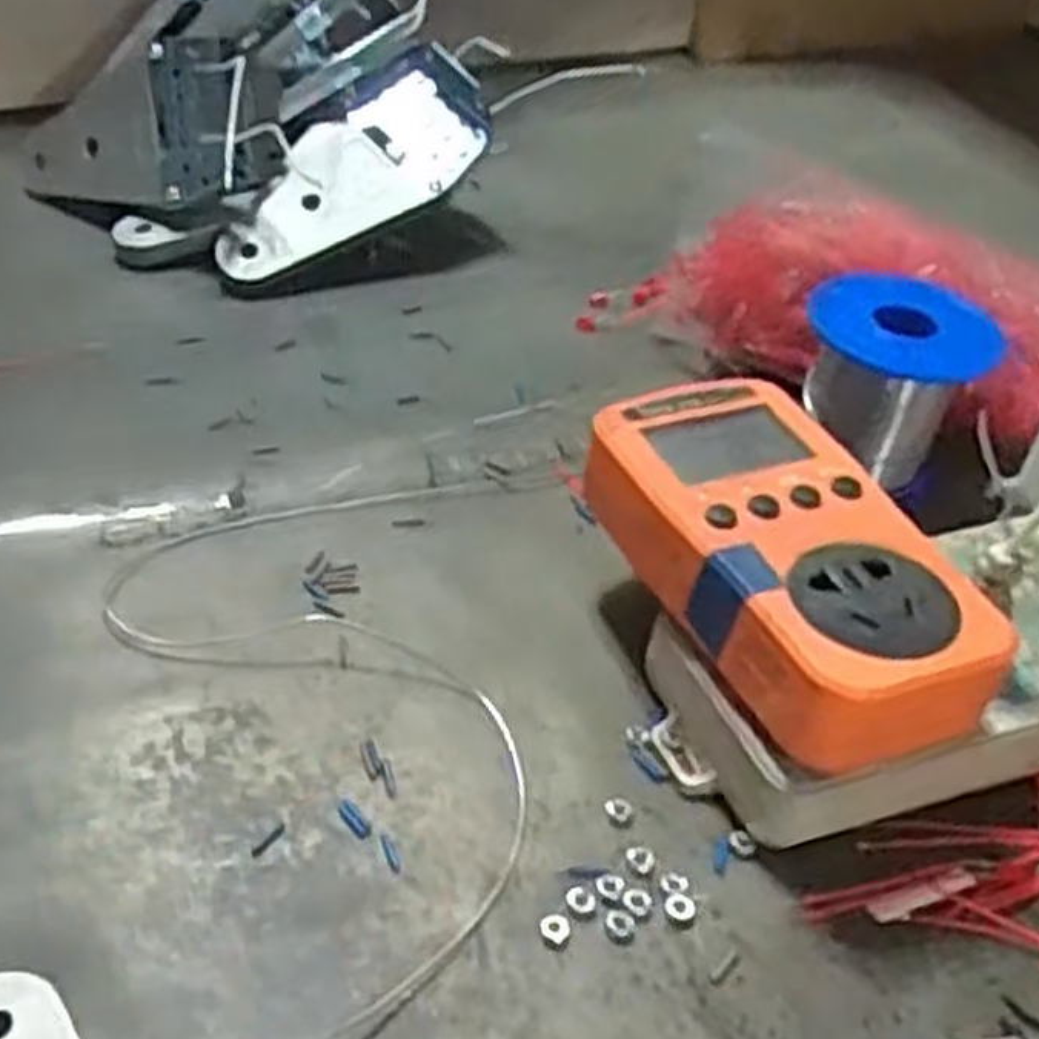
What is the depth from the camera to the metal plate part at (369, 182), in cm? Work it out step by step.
Edges: (213, 251), (481, 92)
Actual size parallel to the image plane ≈ 14.2 cm
Size in the image = √((481 − 213)² + (251 − 92)²) = 312 px
Focal length ≈ 1220 px
Depth = focal length × actual size / size in the image = 1220 × 14.2 / 312 = 55.5 cm
